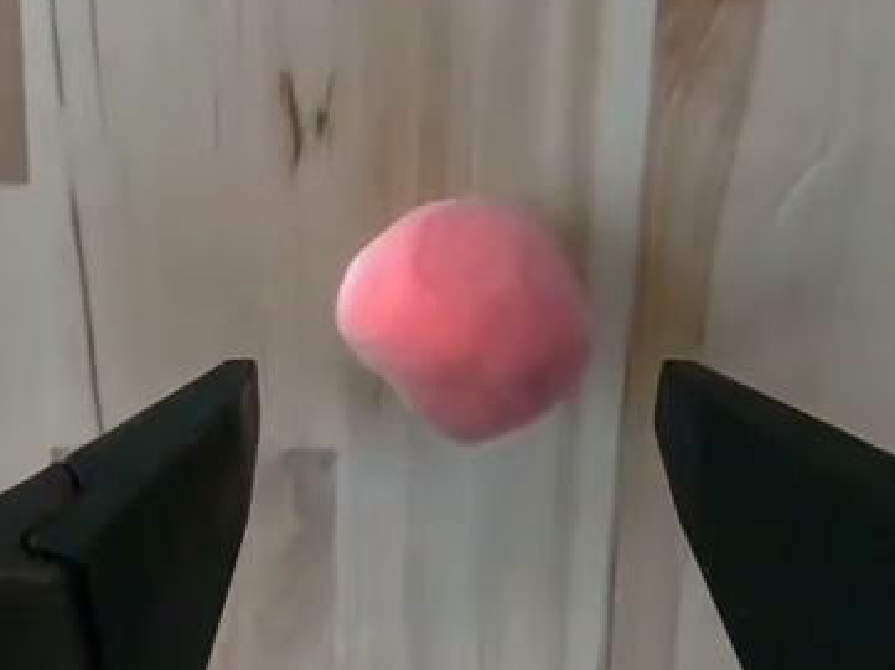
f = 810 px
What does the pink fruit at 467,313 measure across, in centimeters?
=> Somewhere near 3.1 centimeters.
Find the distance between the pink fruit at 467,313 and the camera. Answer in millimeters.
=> I'd estimate 103 millimeters.
